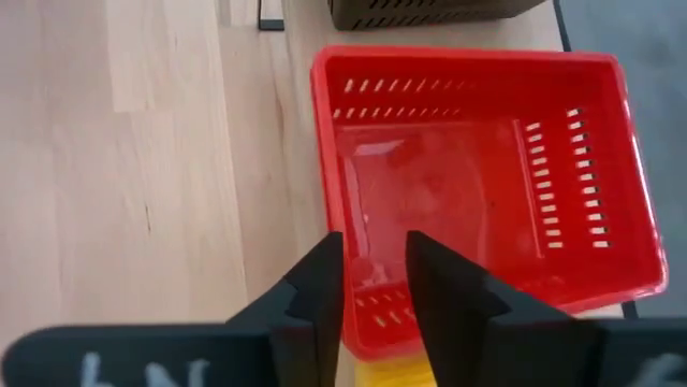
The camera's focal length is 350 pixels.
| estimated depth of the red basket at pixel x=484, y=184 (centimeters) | 25.8 |
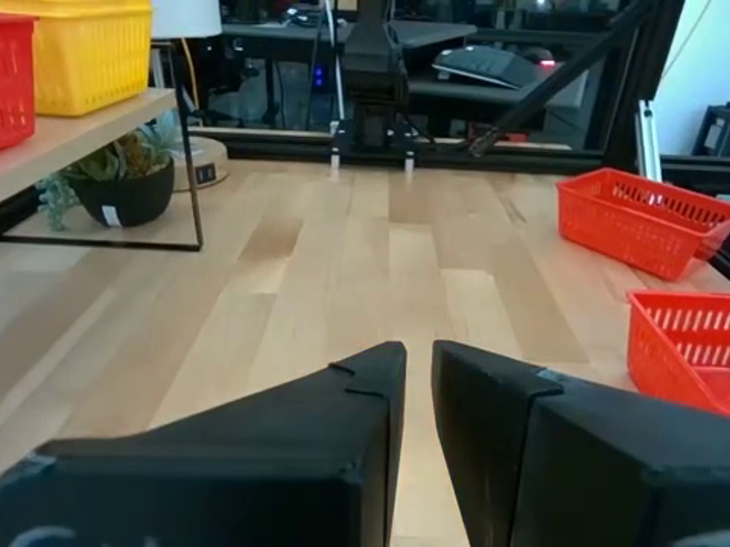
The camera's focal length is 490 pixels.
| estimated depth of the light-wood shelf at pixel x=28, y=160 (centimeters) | 23.7 |
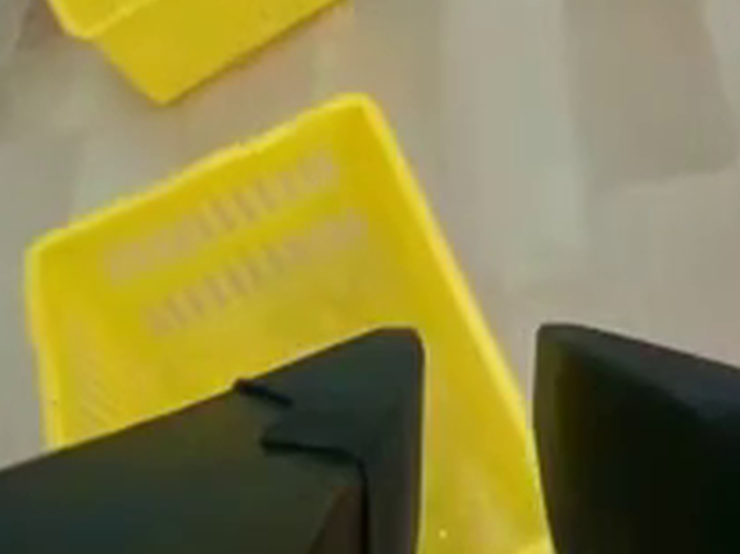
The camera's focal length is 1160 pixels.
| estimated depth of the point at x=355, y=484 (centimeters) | 6.1 |
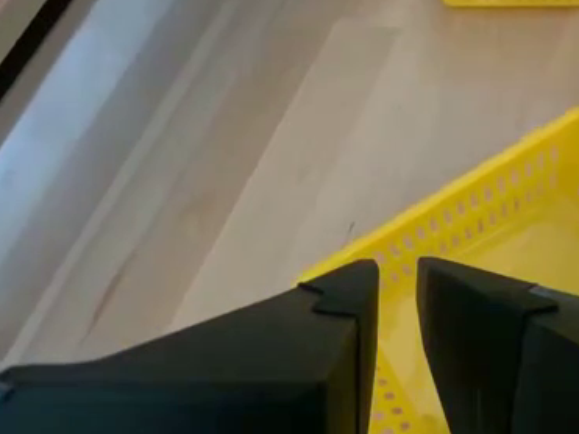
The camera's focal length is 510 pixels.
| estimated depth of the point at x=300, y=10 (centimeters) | 35.8 |
